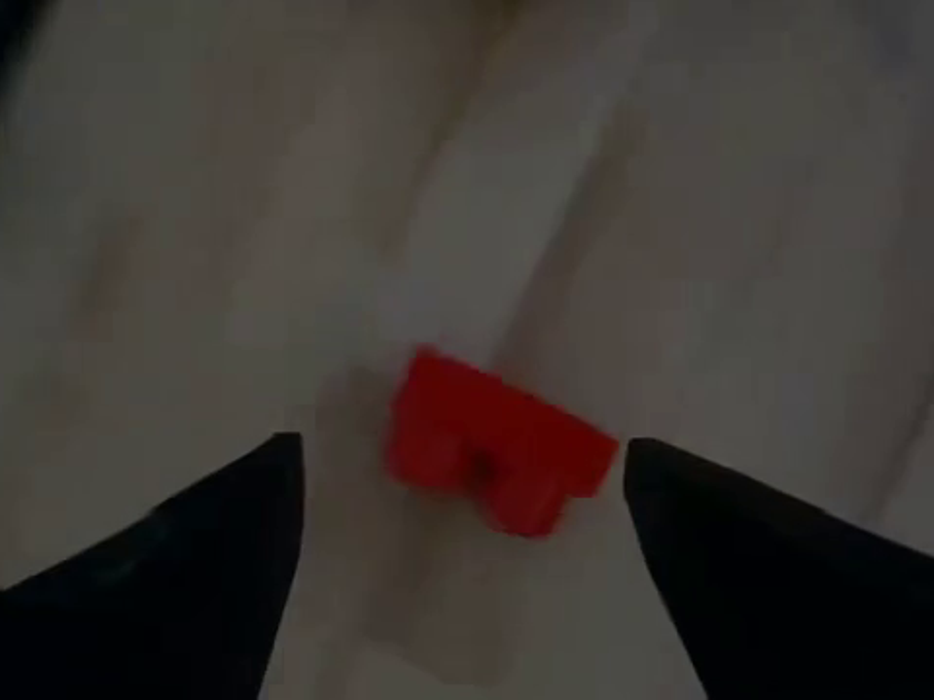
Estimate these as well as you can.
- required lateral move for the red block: right
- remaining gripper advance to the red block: 6cm
